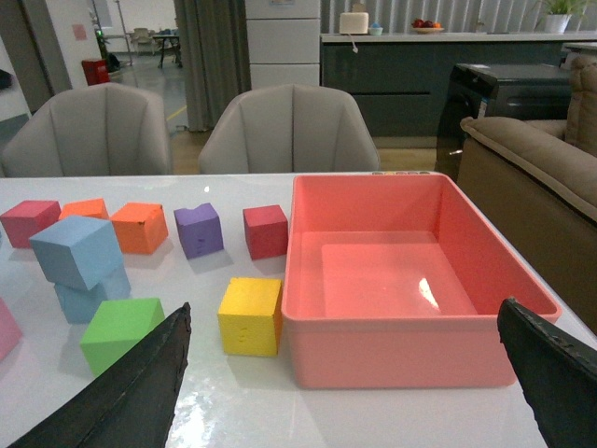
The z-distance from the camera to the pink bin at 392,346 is 0.34 metres.
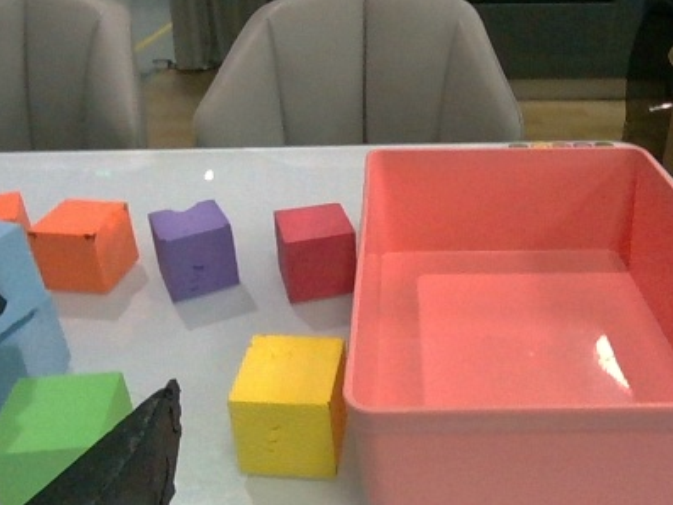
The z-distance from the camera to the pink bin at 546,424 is 0.32 metres.
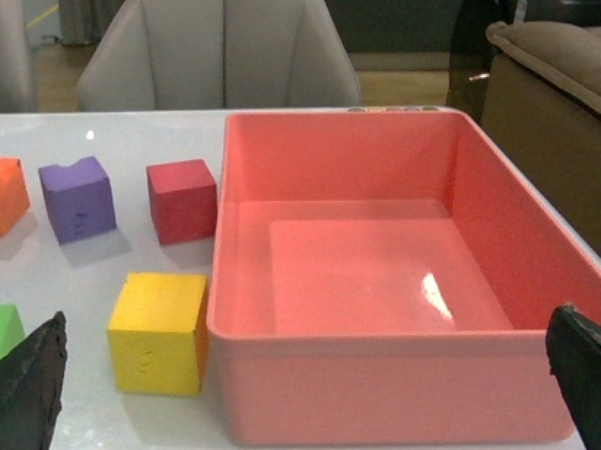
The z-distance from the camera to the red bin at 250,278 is 0.54 metres.
